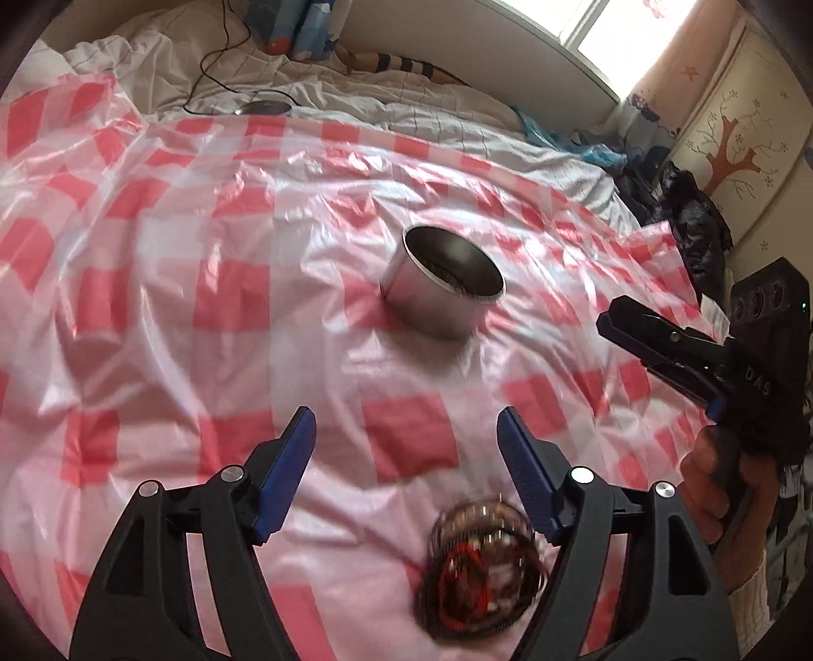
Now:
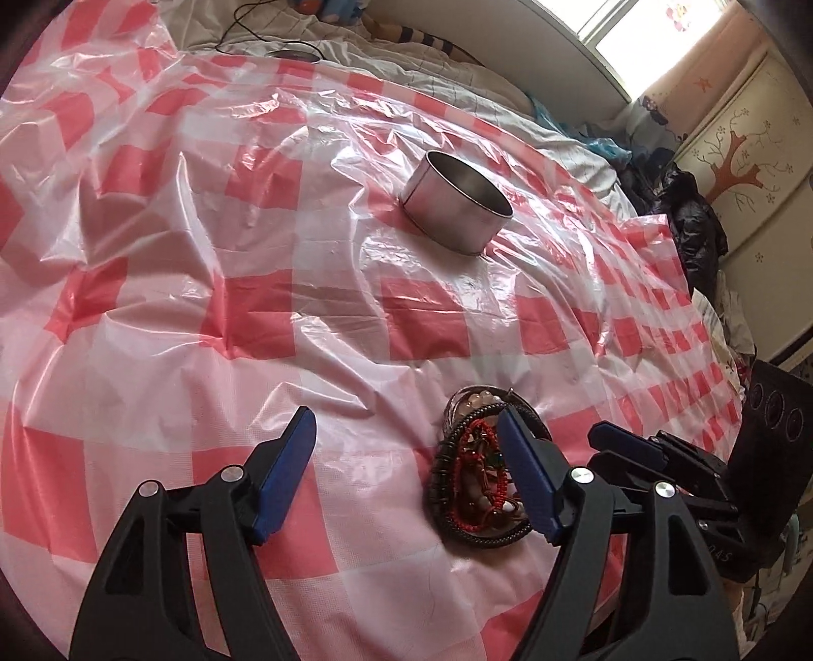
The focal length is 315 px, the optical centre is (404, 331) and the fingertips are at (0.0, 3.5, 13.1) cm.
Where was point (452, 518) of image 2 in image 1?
[441, 621]
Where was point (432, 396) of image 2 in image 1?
[421, 512]
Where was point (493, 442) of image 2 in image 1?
[477, 560]
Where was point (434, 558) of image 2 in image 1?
[424, 651]
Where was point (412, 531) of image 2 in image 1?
[404, 635]
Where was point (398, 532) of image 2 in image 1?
[390, 639]
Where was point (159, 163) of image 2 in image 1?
[124, 293]
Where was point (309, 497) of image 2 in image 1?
[312, 619]
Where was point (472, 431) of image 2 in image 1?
[457, 555]
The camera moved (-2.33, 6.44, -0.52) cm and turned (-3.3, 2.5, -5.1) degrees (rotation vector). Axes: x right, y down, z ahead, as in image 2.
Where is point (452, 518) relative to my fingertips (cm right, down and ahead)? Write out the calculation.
In image 1: (441, 621)
Lens distortion: too large to triangulate
Estimated depth ≈ 13.2 cm
Right of the camera ≈ 2.4 cm
Down from the camera ≈ 9.1 cm
From the fingertips = (right, down, depth) - fingertips = (2.4, 9.1, 13.2) - (0.0, 3.5, 13.1) = (2.4, 5.6, 0.1) cm
Between the fingers? no
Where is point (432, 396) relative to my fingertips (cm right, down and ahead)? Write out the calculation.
In image 1: (421, 512)
Lens distortion: too large to triangulate
Estimated depth ≈ 17.9 cm
Right of the camera = (x - centre x) * depth / focal length = (432 - 404) * 17.9 / 315 = 1.6 cm
Down from the camera = (y - centre y) * depth / focal length = (396 - 331) * 17.9 / 315 = 3.7 cm
From the fingertips = (right, down, depth) - fingertips = (1.6, 3.7, 17.9) - (0.0, 3.5, 13.1) = (1.6, 0.2, 4.8) cm
Between the fingers? no
